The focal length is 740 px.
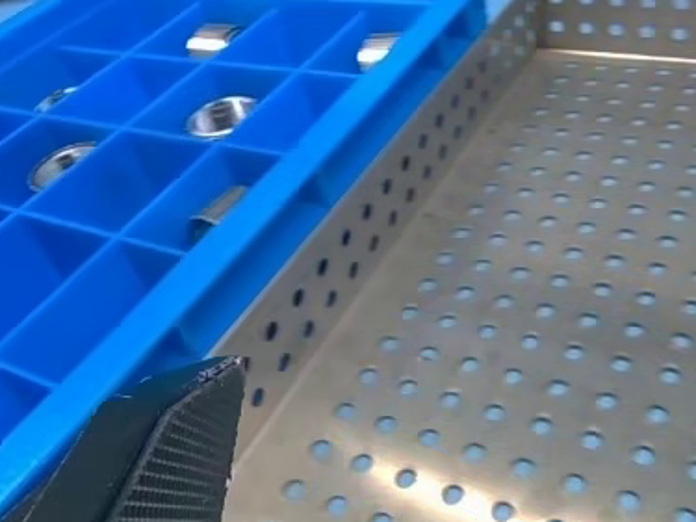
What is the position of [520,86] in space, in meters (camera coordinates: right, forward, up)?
(0.088, 0.376, 0.089)

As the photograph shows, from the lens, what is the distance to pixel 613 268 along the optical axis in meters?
0.267

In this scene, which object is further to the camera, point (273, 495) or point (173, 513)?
point (273, 495)

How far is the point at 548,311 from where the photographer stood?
26.1 cm

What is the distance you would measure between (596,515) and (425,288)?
4.37 inches

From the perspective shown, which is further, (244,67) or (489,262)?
(244,67)

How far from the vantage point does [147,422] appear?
7.3 centimetres

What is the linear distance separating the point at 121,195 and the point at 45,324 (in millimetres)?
107

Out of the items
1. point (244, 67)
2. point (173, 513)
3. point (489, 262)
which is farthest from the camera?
point (244, 67)

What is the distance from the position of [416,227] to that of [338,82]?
3.51 inches

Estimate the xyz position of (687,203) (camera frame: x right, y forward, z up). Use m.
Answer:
(0.135, 0.286, 0.023)

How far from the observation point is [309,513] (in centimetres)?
21.9

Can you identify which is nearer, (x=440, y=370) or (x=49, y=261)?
(x=440, y=370)

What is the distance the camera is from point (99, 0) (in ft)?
1.510

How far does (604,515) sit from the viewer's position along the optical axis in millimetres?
197

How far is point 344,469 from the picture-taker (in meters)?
0.228

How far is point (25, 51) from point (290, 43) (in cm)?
14.6

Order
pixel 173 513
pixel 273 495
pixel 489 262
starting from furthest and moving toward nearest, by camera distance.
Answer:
pixel 489 262, pixel 273 495, pixel 173 513

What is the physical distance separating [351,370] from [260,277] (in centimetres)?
4.7

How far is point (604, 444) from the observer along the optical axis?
0.698 feet

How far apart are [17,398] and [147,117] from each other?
15.6 cm

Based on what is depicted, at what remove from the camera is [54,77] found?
0.434 metres

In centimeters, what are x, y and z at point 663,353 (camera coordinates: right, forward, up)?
(10.3, 23.4, -3.0)
